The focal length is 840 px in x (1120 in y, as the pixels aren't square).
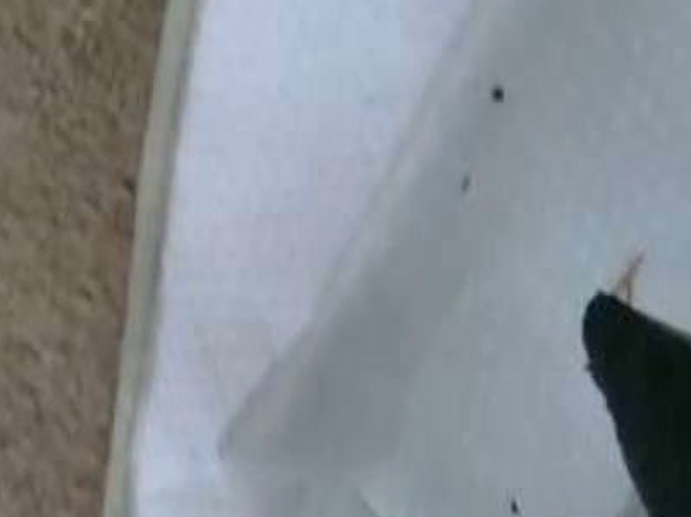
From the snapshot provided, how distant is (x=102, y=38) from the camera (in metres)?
0.141

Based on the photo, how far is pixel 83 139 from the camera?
142 millimetres

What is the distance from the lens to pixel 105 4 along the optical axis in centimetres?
14.1

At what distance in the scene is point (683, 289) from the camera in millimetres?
143

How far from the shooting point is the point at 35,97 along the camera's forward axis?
0.140 metres
